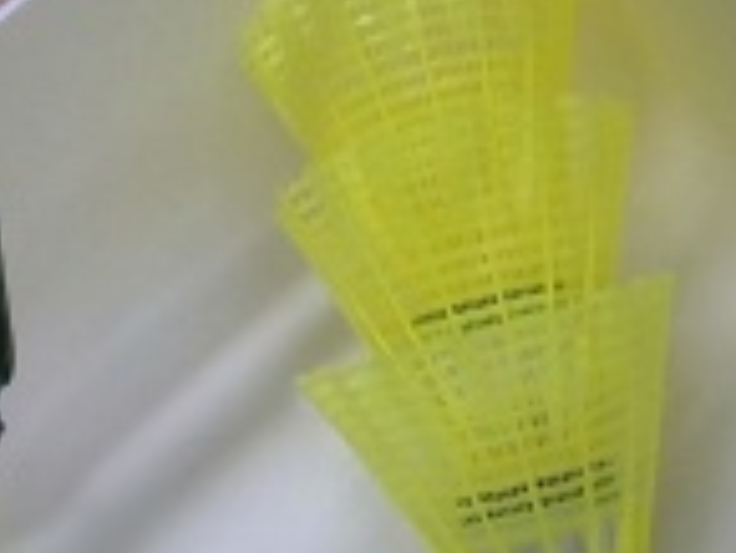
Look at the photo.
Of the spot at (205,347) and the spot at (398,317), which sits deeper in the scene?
The spot at (205,347).

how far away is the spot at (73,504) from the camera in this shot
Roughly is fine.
0.23 m.

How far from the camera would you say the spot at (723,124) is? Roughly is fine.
0.20 m.

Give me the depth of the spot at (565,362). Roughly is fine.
0.18 m.

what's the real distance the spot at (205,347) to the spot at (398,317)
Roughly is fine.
0.06 m.

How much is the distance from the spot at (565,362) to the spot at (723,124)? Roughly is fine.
0.06 m.

